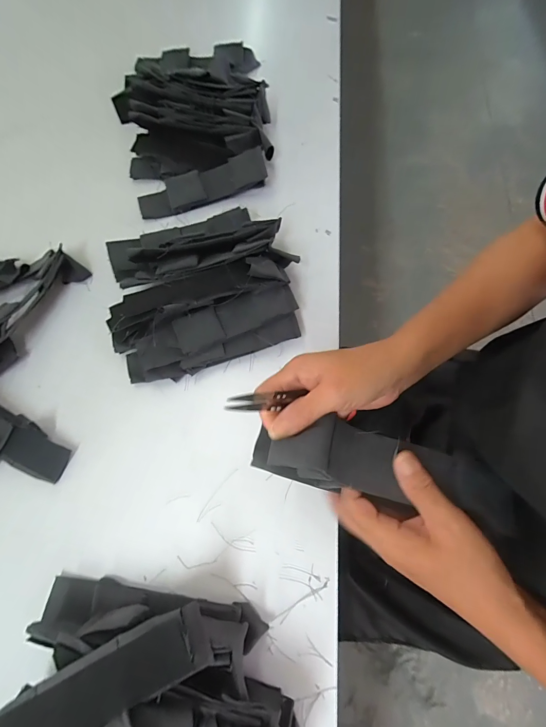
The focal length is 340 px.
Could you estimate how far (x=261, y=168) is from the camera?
49.5cm

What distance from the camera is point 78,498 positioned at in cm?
39.0

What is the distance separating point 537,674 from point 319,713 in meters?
0.220

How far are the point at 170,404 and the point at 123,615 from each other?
0.696 feet

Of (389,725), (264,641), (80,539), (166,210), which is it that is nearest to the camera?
(264,641)

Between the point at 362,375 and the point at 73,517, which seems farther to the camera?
the point at 73,517

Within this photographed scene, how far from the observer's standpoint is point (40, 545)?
0.374 m

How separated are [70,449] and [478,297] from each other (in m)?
0.453

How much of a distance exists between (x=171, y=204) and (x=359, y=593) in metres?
0.583

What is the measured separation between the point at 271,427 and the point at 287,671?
0.876 ft

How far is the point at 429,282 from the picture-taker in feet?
4.420

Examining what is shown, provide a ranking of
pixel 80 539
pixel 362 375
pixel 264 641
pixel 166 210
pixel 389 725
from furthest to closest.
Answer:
1. pixel 389 725
2. pixel 166 210
3. pixel 80 539
4. pixel 264 641
5. pixel 362 375

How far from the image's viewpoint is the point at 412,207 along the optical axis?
1414 millimetres

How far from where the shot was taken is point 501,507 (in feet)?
0.737

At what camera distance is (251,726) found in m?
0.268

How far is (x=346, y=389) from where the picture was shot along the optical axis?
0.234 m

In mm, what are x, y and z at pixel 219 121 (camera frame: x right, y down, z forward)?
(-81, -367, 517)

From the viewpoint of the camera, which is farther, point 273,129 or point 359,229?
point 359,229

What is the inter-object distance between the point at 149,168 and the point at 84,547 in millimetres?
557

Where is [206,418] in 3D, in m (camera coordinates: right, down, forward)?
(-0.080, 0.067, 0.415)

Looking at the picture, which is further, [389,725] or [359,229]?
[359,229]

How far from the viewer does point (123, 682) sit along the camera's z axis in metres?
0.264

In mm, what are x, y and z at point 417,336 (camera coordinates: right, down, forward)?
(111, -21, 262)
